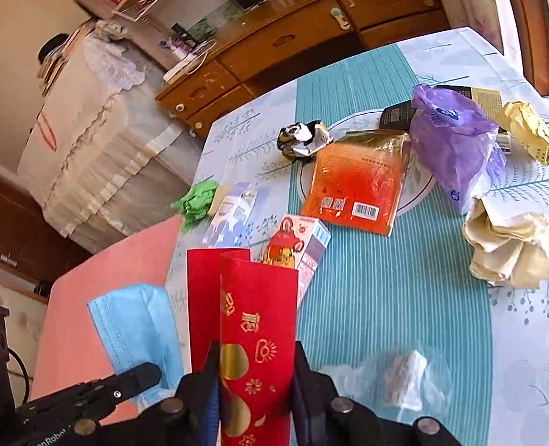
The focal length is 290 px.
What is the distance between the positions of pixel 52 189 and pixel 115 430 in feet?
7.110

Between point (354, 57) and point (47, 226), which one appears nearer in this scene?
point (354, 57)

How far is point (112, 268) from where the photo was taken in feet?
3.140

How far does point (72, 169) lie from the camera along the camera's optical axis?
4.635ft

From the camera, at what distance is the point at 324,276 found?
0.312m

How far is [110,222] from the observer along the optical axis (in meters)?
1.613

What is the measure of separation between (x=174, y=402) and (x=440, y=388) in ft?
0.737

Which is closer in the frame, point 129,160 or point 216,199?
point 216,199

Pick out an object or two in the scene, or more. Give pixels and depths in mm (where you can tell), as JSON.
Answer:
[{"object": "clear plastic wrapper", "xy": [402, 379]}, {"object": "red-and-white snack box", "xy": [296, 241], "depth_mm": 306}, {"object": "purple bag", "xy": [451, 135], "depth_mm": 235}, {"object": "orange packet", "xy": [354, 179], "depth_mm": 329}]

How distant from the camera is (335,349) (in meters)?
0.260

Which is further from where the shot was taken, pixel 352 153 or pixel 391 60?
pixel 391 60

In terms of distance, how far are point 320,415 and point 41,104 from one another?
2091 millimetres

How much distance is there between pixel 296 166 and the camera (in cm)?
43.3

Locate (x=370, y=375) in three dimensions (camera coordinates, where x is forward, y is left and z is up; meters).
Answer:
(0.227, -0.090, -0.134)

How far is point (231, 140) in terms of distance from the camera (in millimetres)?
595

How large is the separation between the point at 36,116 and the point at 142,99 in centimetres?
98.6

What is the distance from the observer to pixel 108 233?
1786 millimetres

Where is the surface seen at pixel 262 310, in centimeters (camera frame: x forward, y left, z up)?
(8.6, 0.4, -2.7)
